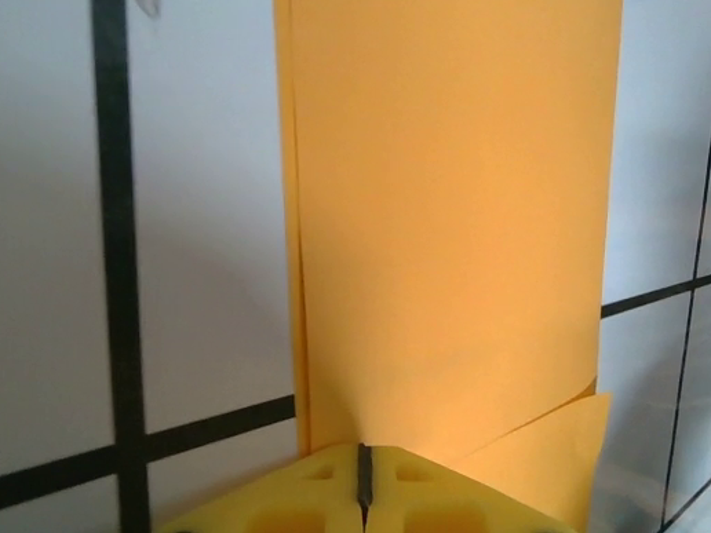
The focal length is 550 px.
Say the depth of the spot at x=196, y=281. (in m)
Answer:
Approximately 0.072 metres
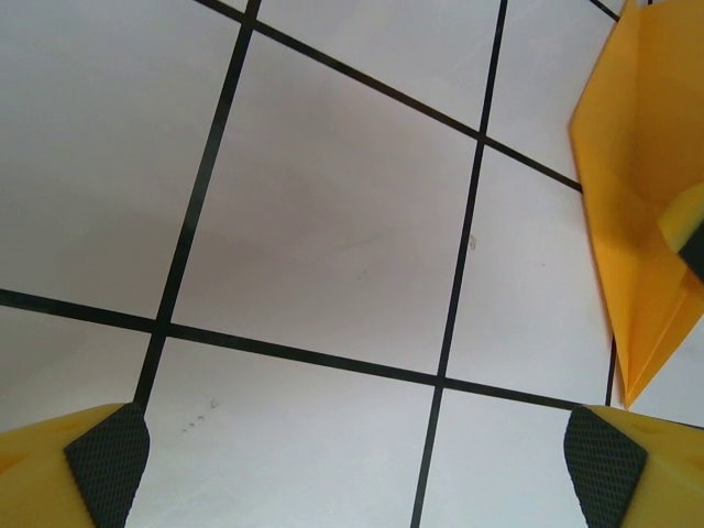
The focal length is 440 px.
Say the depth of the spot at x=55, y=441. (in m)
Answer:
Approximately 0.074 metres
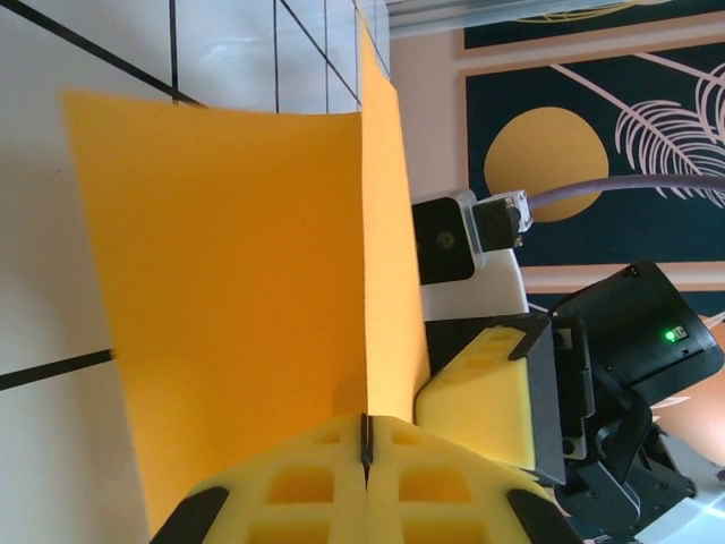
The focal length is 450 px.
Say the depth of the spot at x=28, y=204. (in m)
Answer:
Approximately 0.122 metres
